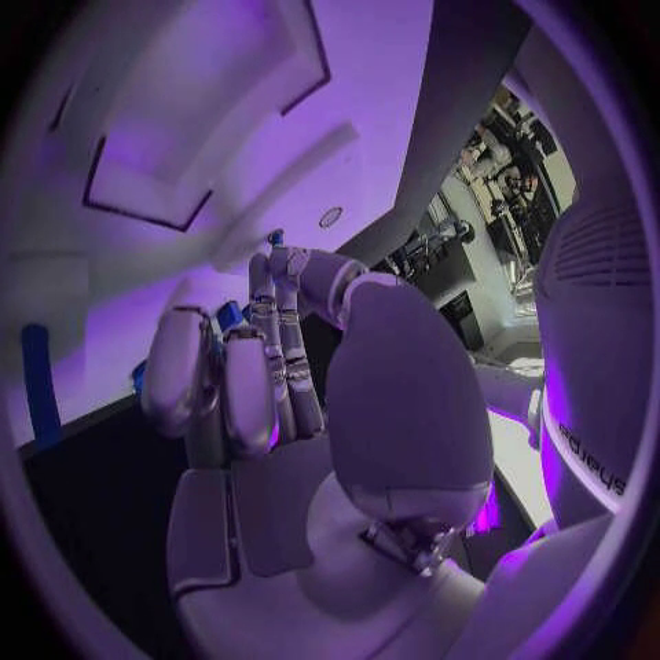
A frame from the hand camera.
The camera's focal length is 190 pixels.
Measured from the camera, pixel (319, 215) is 13 cm away.
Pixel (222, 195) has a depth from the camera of 7 cm.
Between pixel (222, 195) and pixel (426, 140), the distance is 17 cm.
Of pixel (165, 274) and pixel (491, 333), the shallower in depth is pixel (165, 274).
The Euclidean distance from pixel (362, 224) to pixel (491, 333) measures 322 cm.
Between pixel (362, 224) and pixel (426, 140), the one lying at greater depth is pixel (362, 224).
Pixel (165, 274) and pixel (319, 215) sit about 11 cm from each other.
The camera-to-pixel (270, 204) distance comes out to 9 cm.
